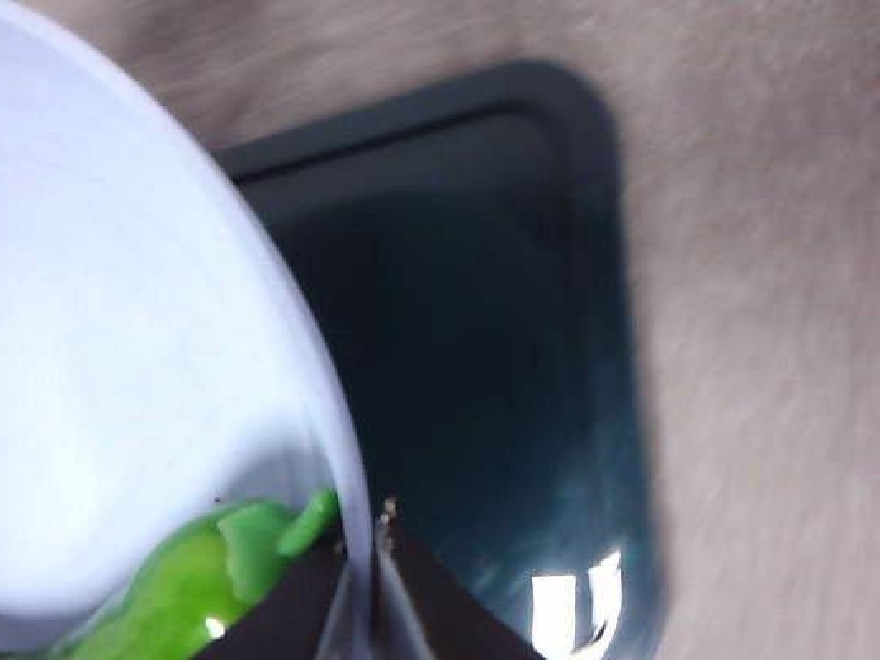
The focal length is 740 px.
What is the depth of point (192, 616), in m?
0.136
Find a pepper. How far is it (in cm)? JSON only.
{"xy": [217, 565], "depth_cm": 13.7}
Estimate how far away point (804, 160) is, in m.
0.171
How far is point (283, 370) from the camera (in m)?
0.139
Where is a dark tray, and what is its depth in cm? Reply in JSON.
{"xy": [441, 218], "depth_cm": 20.6}
